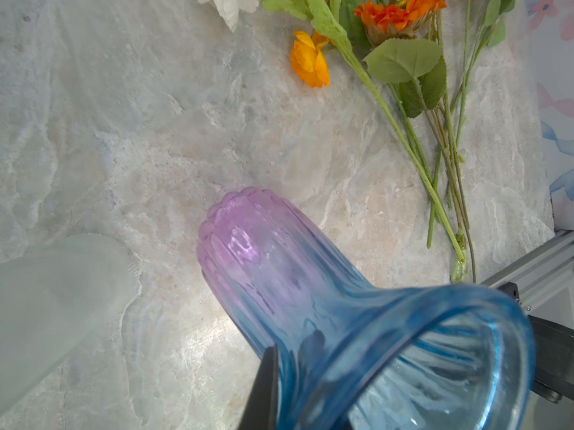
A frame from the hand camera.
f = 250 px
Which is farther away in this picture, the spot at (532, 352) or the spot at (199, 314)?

the spot at (199, 314)

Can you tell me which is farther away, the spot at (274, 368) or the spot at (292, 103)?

the spot at (292, 103)

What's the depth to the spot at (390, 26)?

10.4 inches

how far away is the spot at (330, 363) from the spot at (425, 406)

2.2 inches

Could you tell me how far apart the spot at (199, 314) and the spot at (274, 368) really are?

9.8 inches

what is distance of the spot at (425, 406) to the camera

4.0 inches

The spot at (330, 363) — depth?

3.2 inches

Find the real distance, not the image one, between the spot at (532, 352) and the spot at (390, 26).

11.7 inches

